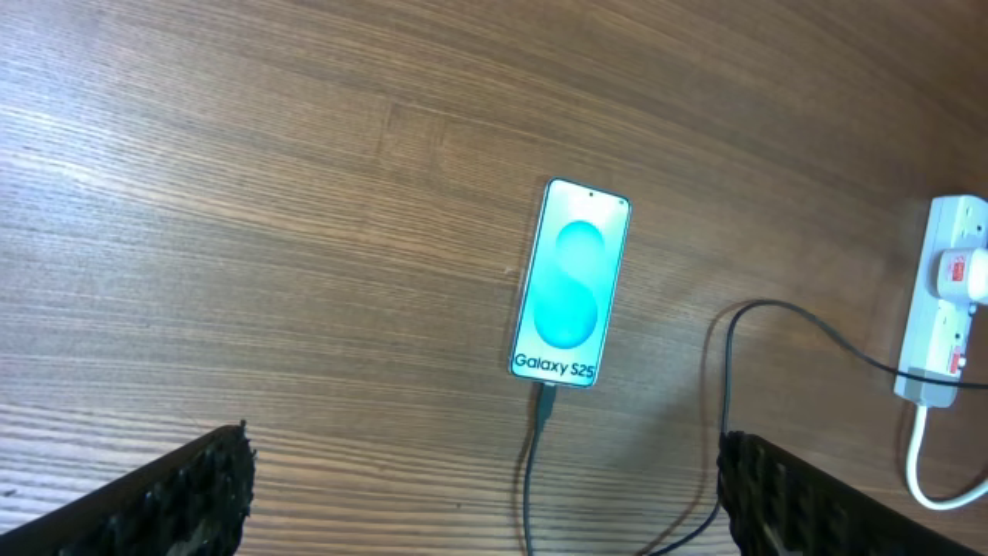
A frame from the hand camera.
**Along the direction of approach, how far does the phone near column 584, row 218 lie ahead of the tips?**
approximately 28.1 centimetres

**How far do the fingertips need to slide left or right to match up with the phone?**
right: 6.6 centimetres

